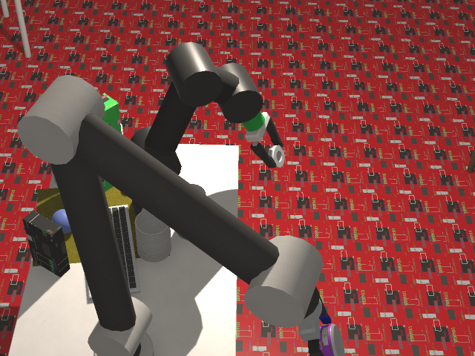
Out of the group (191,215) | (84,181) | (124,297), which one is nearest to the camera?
(191,215)

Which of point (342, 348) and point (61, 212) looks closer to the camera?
point (342, 348)

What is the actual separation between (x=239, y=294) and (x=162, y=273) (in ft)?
2.886

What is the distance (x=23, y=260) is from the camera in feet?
9.735

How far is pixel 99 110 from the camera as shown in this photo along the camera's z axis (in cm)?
136.9

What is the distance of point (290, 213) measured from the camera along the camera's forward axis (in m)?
3.176

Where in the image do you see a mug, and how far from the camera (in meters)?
[154,242], 2.020 meters

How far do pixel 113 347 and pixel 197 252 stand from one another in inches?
17.41

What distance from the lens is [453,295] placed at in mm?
2914

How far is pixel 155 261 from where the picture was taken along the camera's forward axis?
2.074 metres

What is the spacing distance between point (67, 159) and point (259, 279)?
38.5 centimetres

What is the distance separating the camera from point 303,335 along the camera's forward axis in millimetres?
1418

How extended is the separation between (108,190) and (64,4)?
221.4 cm

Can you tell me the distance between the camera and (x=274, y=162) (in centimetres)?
220.3

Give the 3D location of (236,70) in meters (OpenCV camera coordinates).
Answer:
(-0.003, -0.282, 2.050)

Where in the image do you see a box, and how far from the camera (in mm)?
(47, 243), 1953 mm

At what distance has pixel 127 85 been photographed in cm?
371.2

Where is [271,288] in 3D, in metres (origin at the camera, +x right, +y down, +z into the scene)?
(0.055, 0.180, 1.281)
